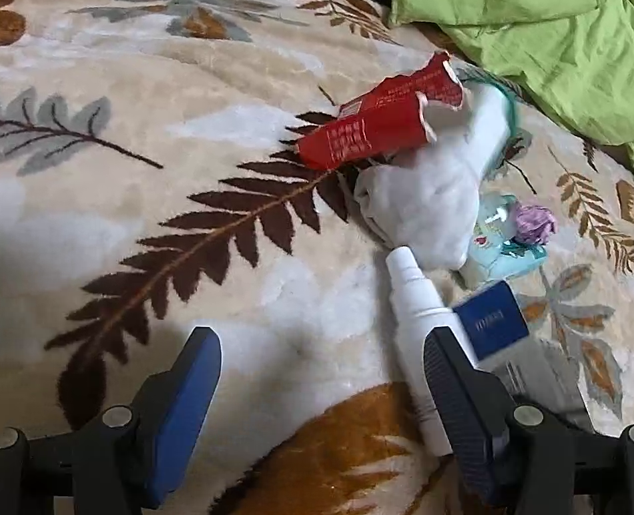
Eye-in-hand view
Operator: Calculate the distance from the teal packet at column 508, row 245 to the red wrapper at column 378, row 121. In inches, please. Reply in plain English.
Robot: Around 4.6 inches.
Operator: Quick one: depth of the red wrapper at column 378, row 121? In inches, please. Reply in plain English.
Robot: 7.2 inches.
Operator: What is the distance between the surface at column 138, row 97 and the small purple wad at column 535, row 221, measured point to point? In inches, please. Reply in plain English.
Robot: Around 9.5 inches, point to point.
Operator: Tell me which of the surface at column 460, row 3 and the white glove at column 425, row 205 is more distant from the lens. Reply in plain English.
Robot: The surface at column 460, row 3, by depth.
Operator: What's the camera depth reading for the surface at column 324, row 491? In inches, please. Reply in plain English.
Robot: 5.1 inches, roughly.
